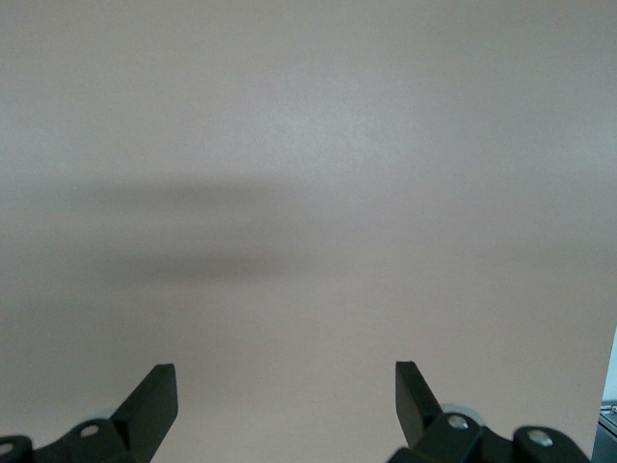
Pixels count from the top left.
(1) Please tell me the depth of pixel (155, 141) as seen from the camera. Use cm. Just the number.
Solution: 45.9
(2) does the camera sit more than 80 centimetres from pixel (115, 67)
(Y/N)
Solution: N.
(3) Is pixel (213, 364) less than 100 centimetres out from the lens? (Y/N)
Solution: Y.
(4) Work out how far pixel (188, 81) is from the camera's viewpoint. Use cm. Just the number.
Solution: 45.0
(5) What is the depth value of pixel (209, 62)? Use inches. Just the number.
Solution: 17.7
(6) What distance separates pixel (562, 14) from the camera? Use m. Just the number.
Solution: 0.481
